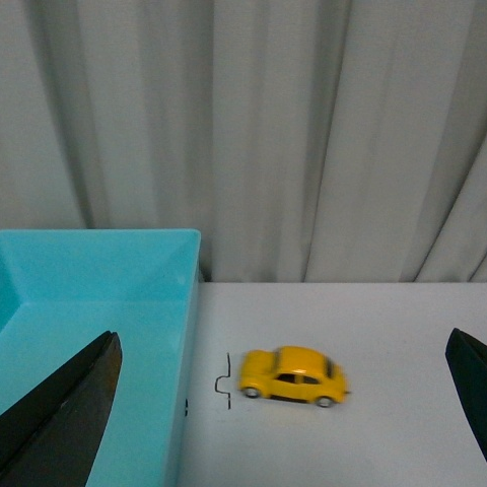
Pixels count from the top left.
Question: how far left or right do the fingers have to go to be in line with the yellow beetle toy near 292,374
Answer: 0.041 m to the right

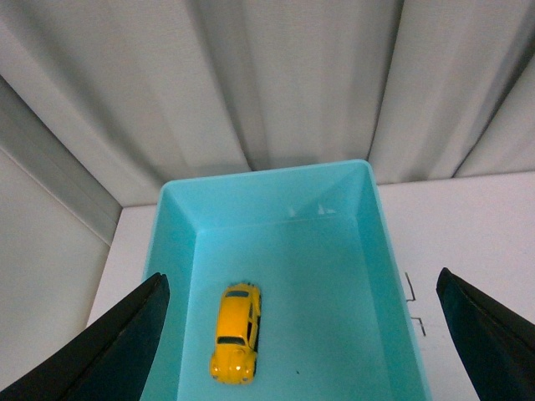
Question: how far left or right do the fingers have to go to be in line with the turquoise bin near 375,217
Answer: 0.103 m to the right

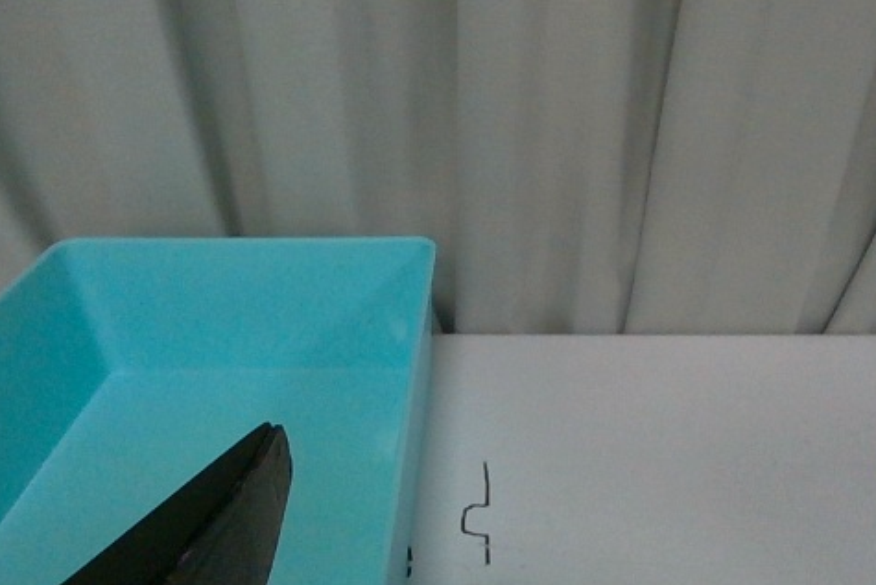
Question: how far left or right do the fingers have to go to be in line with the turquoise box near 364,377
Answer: 0.106 m to the left

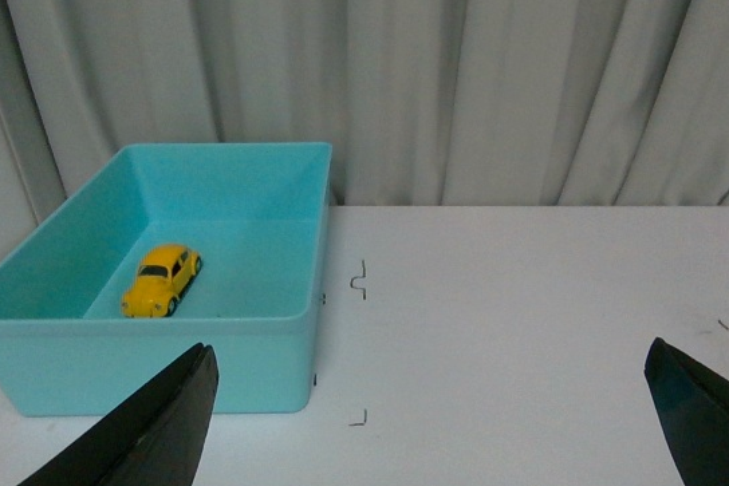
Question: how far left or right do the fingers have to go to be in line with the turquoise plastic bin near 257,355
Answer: 0.089 m to the left

